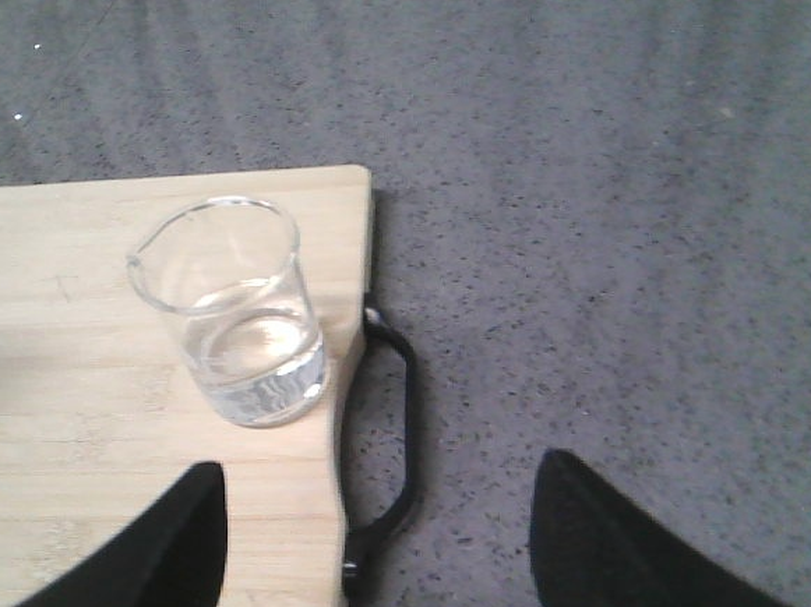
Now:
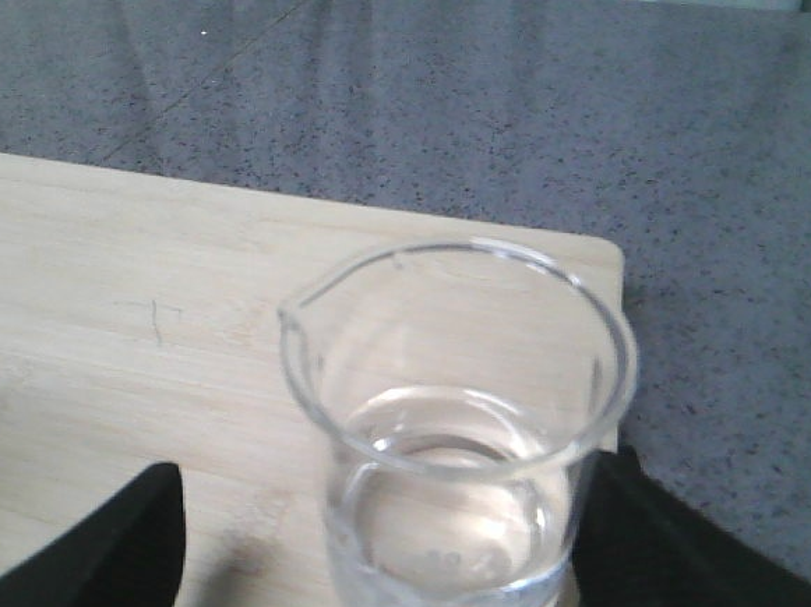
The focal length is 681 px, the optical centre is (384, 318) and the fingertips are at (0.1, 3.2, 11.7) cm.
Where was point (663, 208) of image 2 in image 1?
[411, 129]
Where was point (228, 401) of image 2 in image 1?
[121, 325]
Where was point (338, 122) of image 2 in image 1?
[167, 106]
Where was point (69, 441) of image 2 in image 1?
[27, 370]
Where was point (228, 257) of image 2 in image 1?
[101, 234]
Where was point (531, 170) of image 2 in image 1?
[318, 118]
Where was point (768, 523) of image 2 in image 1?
[461, 318]
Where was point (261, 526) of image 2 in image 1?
[158, 386]
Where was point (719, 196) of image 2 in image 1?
[450, 111]
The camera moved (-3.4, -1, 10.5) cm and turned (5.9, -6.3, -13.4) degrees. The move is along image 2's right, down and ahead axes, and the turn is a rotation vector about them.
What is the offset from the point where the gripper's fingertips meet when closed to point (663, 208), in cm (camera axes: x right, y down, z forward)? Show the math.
Same point in image 1: (411, 129)
Lens distortion: small
Corrected for the turn = (411, 129) rotated by (-5.9, 6.3, 13.4) degrees = (519, 220)
Parallax in x = 519 - 663 = -144 px
Pixels from centre = 519 - 384 = 135 px
Depth = (focal length · move right - pixels from centre · move ahead) / parallax = (681 · (-3.4) - 135 · 10.5) / (-144) = (-2315.4 - 1417.5) / (-144) = -3732.9 / (-144) = 25.9 cm
Right of the camera = (x - centre x) · depth / focal length = (663 - 384) · 25.9 / 681 = 10.6 cm
Down from the camera = (y - centre y) · depth / focal length = (208 - 318) · 25.9 / 681 = -4.2 cm
Offset = (right, down, depth) - fingertips = (10.6, -4.2, 25.9) - (0.1, 3.2, 11.7) = (10.5, -7.4, 14.2) cm
Between the fingers? no
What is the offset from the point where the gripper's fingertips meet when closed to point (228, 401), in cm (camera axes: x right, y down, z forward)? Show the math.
Same point in image 1: (121, 325)
Lens distortion: small
Corrected for the turn = (121, 325) rotated by (-5.9, 6.3, 13.4) degrees = (200, 343)
Parallax in y = 343 - 401 = -58 px
Pixels from centre = 343 - 318 = 25 px
Depth = (focal length · move down - pixels from centre · move ahead) / parallax = (681 · (-1) - 25 · 10.5) / (-58) = (-681 - 262.5) / (-58) = -943.5 / (-58) = 16.3 cm
Right of the camera = (x - centre x) · depth / focal length = (228 - 384) · 16.3 / 681 = -3.7 cm
Down from the camera = (y - centre y) · depth / focal length = (401 - 318) · 16.3 / 681 = 2.0 cm
Offset = (right, down, depth) - fingertips = (-3.7, 2.0, 16.3) - (0.1, 3.2, 11.7) = (-3.8, -1.2, 4.6) cm
Between the fingers? no
